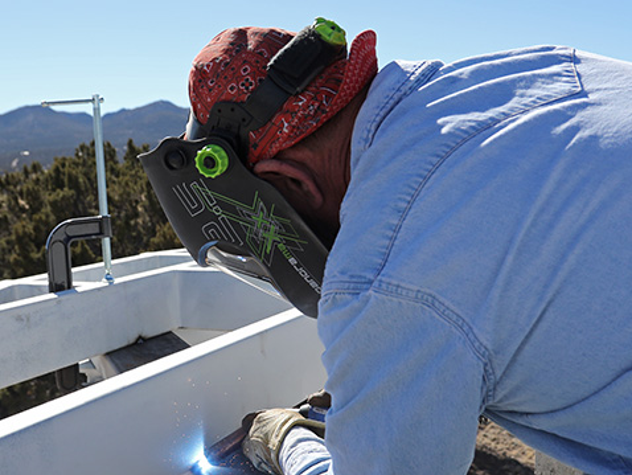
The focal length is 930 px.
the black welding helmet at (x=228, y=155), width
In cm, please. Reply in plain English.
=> Width-wise, the black welding helmet at (x=228, y=155) comes in at 26.9 cm.
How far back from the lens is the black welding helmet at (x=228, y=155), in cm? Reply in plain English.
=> From the viewpoint of this photo, the black welding helmet at (x=228, y=155) is 118.6 cm away.
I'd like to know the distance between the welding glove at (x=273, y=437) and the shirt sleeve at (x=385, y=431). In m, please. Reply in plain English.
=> The vector from the welding glove at (x=273, y=437) to the shirt sleeve at (x=385, y=431) has a length of 0.433 m.
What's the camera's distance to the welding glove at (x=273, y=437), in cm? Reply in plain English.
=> The camera sees the welding glove at (x=273, y=437) at a depth of 131.5 cm.
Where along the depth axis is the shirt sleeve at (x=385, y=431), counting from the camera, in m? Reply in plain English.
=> Relative to the camera, the shirt sleeve at (x=385, y=431) sits at a depth of 0.903 m.
